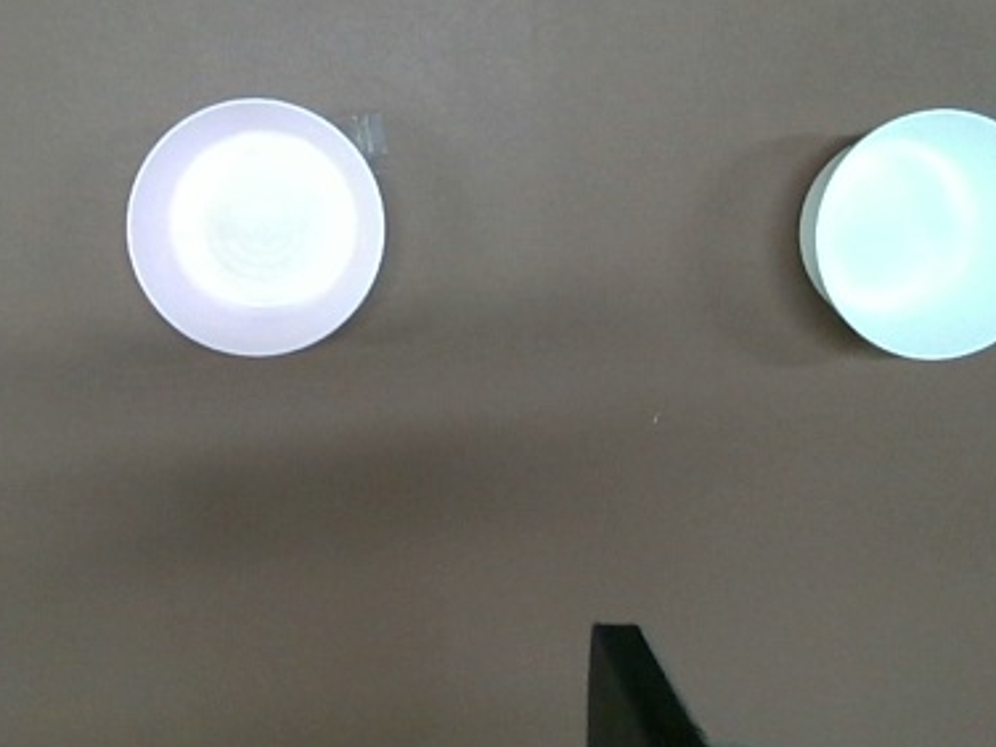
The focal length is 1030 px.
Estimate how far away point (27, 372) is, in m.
0.530
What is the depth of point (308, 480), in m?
0.540
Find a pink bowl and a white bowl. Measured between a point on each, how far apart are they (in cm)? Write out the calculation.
Pink bowl: pixel (255, 226), depth ≈ 52.1 cm
White bowl: pixel (931, 234), depth ≈ 51.4 cm
Offset across the image ≈ 34.1 cm
Depth offset = 52.1 - 51.4 = 0.7 cm
Straight-line distance = sqrt(offset across the image^2 + depth offset^2) = sqrt(34.1^2 + 0.7^2) = 34.1 cm
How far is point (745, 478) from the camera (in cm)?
54.3
